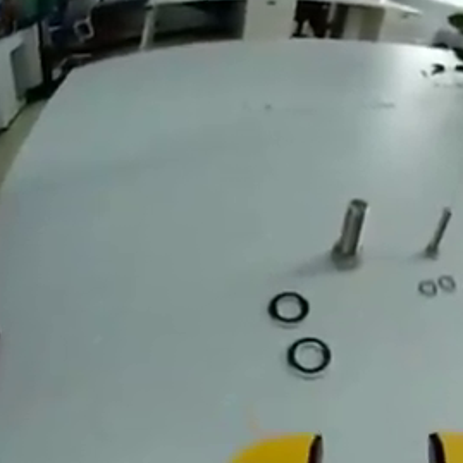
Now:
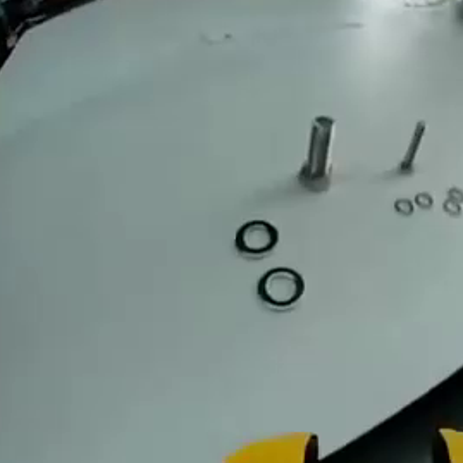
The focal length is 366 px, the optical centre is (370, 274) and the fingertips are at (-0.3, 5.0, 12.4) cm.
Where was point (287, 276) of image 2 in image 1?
[315, 346]
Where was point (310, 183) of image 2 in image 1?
[342, 261]
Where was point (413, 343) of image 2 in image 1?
[430, 416]
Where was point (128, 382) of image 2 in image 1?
[150, 425]
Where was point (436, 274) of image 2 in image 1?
[455, 353]
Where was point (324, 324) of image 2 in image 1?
[348, 393]
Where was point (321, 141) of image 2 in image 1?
[354, 223]
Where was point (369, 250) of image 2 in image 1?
[393, 328]
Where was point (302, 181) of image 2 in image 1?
[334, 258]
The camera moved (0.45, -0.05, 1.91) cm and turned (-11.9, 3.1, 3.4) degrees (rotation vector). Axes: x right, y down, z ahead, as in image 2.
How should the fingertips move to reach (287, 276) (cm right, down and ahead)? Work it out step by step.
Same point in image 1: (315, 346)
Lens distortion: too large to triangulate
Estimated depth ≈ 27.5 cm
Right of the camera ≈ -6.4 cm
Down from the camera ≈ 0.2 cm
From the fingertips = (right, down, depth) − fingertips = (-6.4, 0.2, 27.5) − (-0.3, 5.0, 12.4) = (-6.1, -4.8, 15.1) cm
If I closed now, would that point be between the fingertips? no
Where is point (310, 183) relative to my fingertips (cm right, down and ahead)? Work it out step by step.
Same point in image 1: (342, 261)
Lens distortion: small
Without the rotation = (342, 261) rotated by (11.9, -3.1, -3.4) degrees = (318, 185)
Shift in x = 318 − 310 = 8 px, too small to triangulate
Estimated depth ≈ 32.3 cm
Right of the camera ≈ -5.5 cm
Down from the camera ≈ -8.3 cm
From the fingertips = (right, down, depth) − fingertips = (-5.5, -8.3, 32.3) − (-0.3, 5.0, 12.4) = (-5.2, -13.3, 19.9) cm
If I closed now, would that point be between the fingertips? no
